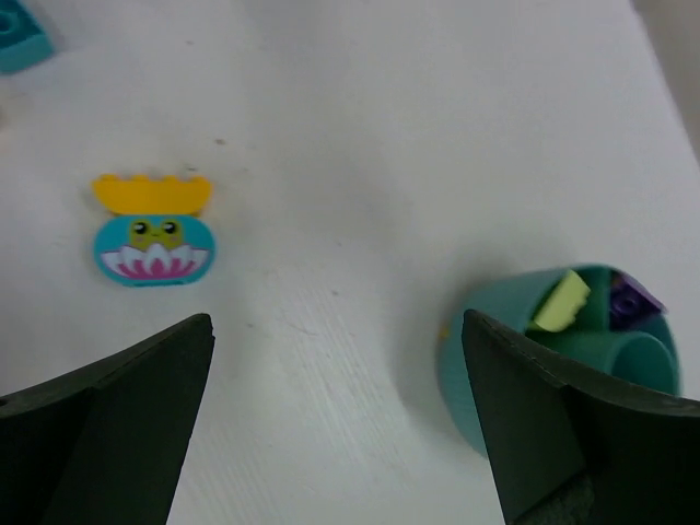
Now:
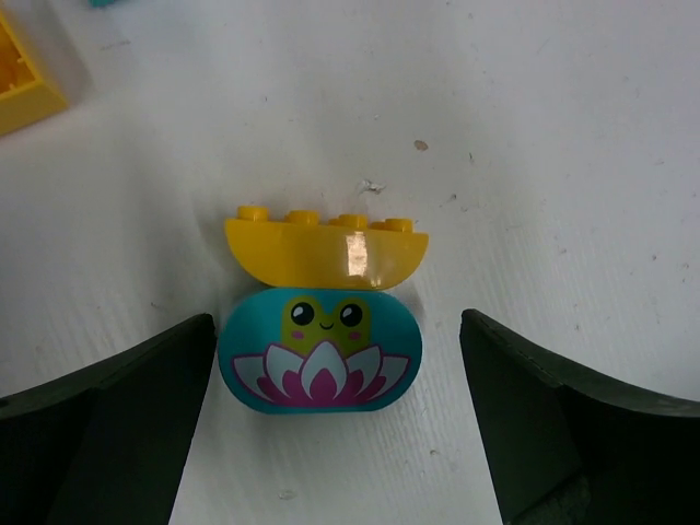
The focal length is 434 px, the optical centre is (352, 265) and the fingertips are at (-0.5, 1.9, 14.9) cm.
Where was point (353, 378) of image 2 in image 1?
[175, 262]
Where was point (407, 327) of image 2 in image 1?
[206, 235]
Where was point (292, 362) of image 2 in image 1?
[137, 254]
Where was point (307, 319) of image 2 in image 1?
[144, 231]
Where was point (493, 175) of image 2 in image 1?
[267, 157]
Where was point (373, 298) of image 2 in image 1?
[183, 218]
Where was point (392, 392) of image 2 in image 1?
[200, 269]
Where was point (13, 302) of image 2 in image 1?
out of view
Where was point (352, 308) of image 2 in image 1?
[171, 224]
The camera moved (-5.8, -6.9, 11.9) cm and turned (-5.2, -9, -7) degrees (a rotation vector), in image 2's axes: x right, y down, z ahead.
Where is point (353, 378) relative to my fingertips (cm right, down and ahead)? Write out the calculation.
In image 1: (175, 262)
Lens distortion: small
Without the rotation = (175, 262) rotated by (5.2, 9, 7) degrees = (253, 207)
Shift in y = 207 − 378 = -171 px
Pixels from centre = 207 − 265 = -58 px
Depth = (focal length × move down − pixels from centre × move ahead) ÷ shift = (434 × (-6.9) − (-58) × 11.9) ÷ (-171) = (-2994.6 − (-690.2)) ÷ (-171) = -2304.4 ÷ (-171) = 13.5 cm
Right of the camera = (x − centre x) × depth ÷ focal length = (353 − 352) × 13.5 ÷ 434 = 0.0 cm
Down from the camera = (y − centre y) × depth ÷ focal length = (378 − 265) × 13.5 ÷ 434 = 3.5 cm
From the fingertips = (right, down, depth) − fingertips = (0.0, 3.5, 13.5) − (-0.5, 1.9, 14.9) = (0.5, 1.6, -1.4) cm
Would the fingertips close on that exact spot? yes
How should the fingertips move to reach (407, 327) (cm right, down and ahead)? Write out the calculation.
In image 1: (206, 235)
Lens distortion: small
Without the rotation = (206, 235) rotated by (5.2, 9, 7) degrees = (284, 184)
Shift in y = 184 − 327 = -143 px
Pixels from centre = 184 − 265 = -81 px
Depth = (focal length × move down − pixels from centre × move ahead) ÷ shift = (434 × (-6.9) − (-81) × 11.9) ÷ (-143) = (-2994.6 − (-963.9)) ÷ (-143) = -2030.7 ÷ (-143) = 14.2 cm
Right of the camera = (x − centre x) × depth ÷ focal length = (407 − 352) × 14.2 ÷ 434 = 1.8 cm
Down from the camera = (y − centre y) × depth ÷ focal length = (327 − 265) × 14.2 ÷ 434 = 2.0 cm
From the fingertips = (right, down, depth) − fingertips = (1.8, 2.0, 14.2) − (-0.5, 1.9, 14.9) = (2.3, 0.1, -0.7) cm
Would the fingertips close on that exact spot? maybe
